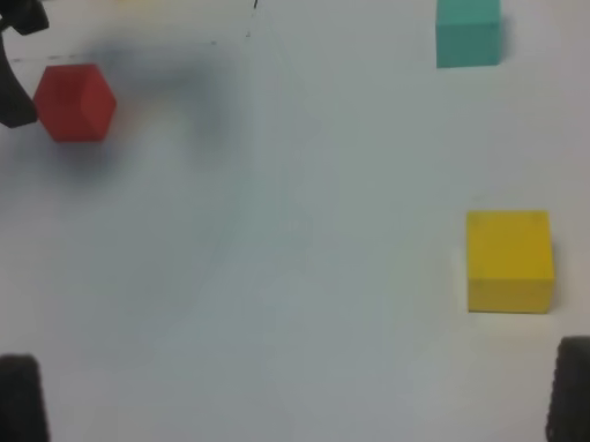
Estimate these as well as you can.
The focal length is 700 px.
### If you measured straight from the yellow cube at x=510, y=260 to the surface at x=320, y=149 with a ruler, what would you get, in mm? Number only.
147

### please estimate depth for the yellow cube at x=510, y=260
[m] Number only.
0.340

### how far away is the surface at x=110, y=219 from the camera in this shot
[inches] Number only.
17.0

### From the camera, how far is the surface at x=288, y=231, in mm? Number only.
408

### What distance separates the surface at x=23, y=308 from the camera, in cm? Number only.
40.0

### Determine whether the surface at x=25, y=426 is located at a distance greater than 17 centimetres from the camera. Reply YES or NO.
NO

